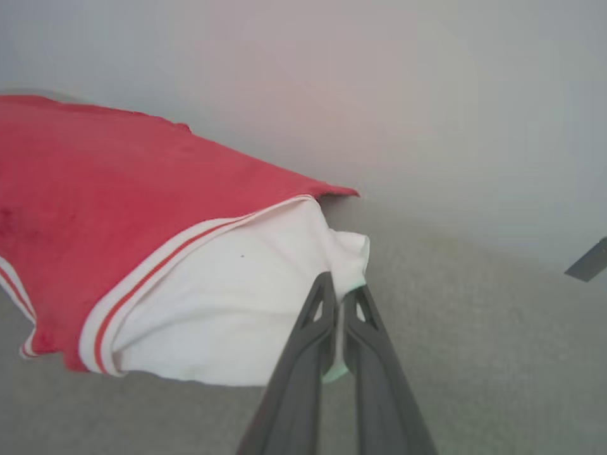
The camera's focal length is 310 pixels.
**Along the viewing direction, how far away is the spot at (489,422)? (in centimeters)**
17.1 centimeters.

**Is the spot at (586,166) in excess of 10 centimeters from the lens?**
Yes.

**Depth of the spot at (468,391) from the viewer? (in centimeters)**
18.5 centimeters.

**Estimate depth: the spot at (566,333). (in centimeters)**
21.4 centimeters.

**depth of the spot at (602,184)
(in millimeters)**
313 millimeters.

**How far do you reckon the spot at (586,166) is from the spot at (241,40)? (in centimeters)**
45.2 centimeters.

